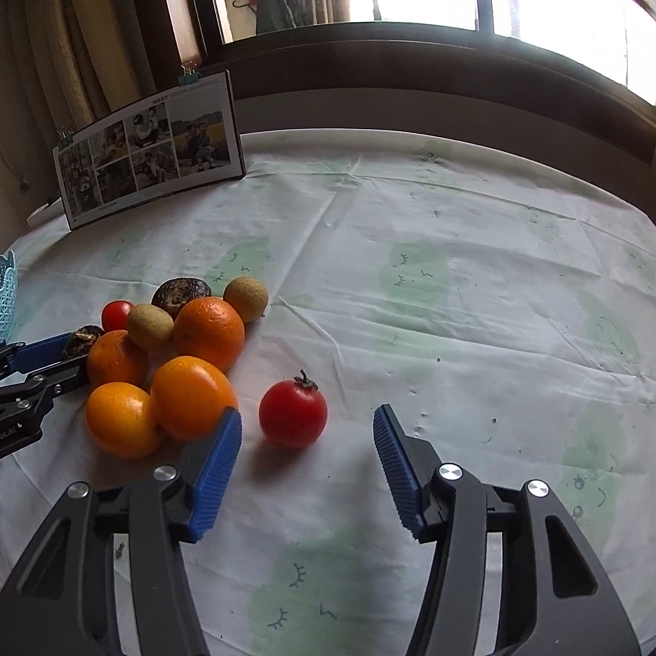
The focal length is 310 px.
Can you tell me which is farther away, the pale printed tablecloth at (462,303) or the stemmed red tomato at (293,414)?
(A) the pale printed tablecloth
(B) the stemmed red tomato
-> (A)
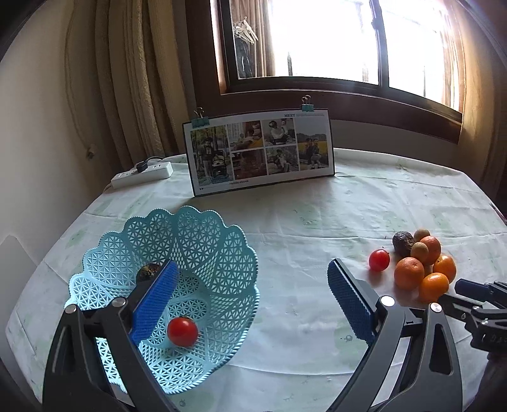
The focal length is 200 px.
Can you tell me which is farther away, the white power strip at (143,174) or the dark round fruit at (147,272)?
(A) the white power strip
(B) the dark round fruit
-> (A)
